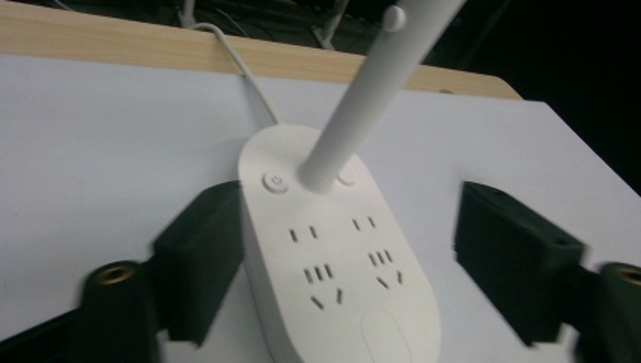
- Give me the depth of the point at (x=481, y=27). Reply in plain English.
- That's 135.2 cm.
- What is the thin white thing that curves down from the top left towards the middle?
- It is a white power cable.
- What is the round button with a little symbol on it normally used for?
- Switching power on or off
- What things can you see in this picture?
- White power strip, upright pole, cable, table, black gripper fingers
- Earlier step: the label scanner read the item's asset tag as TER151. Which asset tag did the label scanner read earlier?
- The label scanner read the asset tag TER151.
